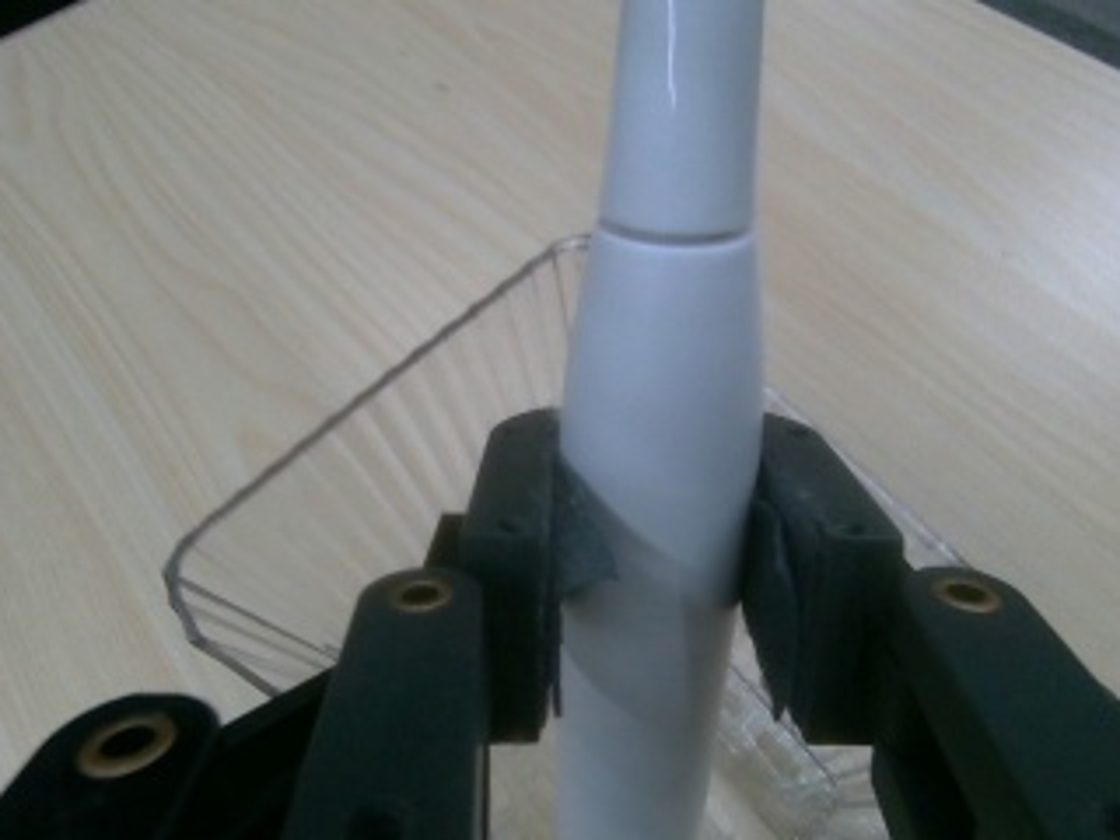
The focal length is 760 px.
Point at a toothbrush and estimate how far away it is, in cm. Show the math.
Position in the image: (663, 400)
Opposite edges: (565, 418), (761, 421)
Size in the image = sqrt((761 - 565)^2 + (421 - 418)^2) = 196 px
True size ≈ 2.3 cm
Distance = focal length * true size / size in the image = 760 * 2.3 / 196 = 8.9 cm
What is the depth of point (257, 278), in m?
0.282
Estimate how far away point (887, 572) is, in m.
0.074
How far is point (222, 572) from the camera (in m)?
0.228
